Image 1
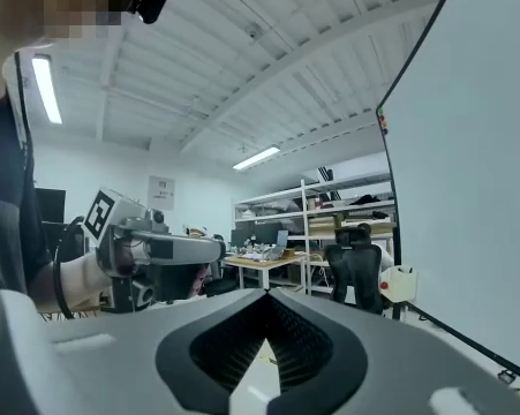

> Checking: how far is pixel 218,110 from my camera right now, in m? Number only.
2.23
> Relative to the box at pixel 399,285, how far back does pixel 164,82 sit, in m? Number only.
1.17
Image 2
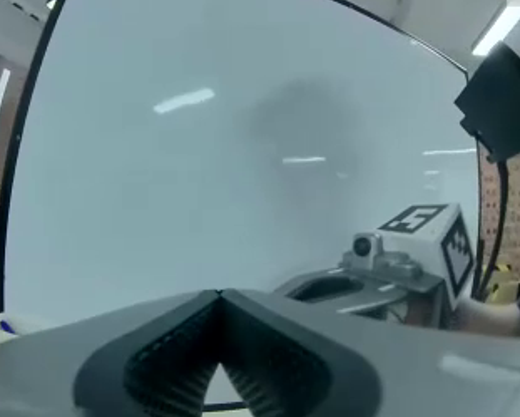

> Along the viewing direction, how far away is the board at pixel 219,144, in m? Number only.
0.40
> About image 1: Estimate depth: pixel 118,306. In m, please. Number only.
0.16
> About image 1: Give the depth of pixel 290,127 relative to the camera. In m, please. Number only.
2.81
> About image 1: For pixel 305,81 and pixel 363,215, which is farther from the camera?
pixel 363,215
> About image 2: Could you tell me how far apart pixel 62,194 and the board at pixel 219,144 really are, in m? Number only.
0.26
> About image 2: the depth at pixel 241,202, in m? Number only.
0.42
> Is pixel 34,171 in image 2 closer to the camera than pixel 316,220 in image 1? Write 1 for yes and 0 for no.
1
